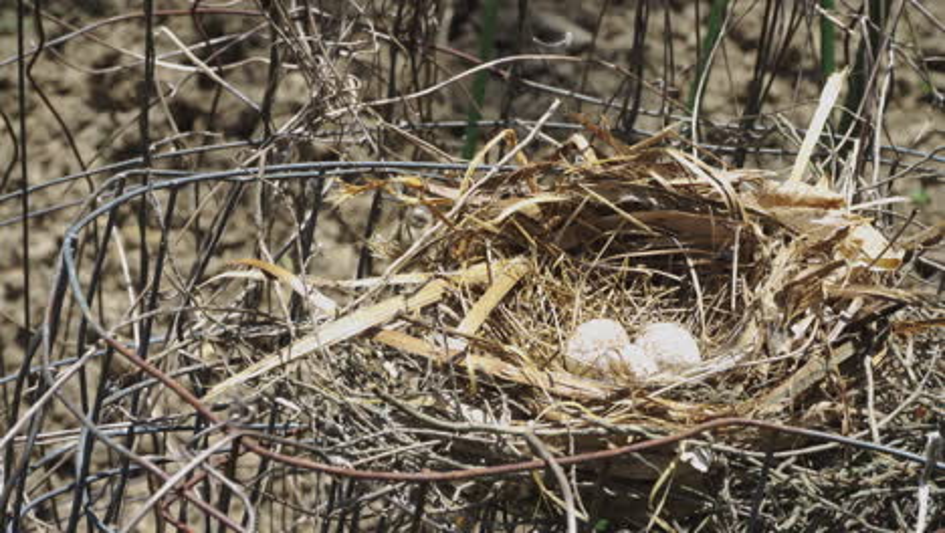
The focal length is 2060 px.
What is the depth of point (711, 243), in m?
0.585
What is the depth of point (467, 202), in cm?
57.1
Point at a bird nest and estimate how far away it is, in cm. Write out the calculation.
Pixel: (582, 271)
Opposite edges: (213, 386), (903, 259)
Size in pixels = sqrt((903 - 213)**2 + (386 - 259)**2) = 702 px
True size ~ 19.0 cm
Distance = focal length * true size / size in pixels = 2060 * 19.0 / 702 = 55.8 cm
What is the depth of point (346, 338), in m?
0.517
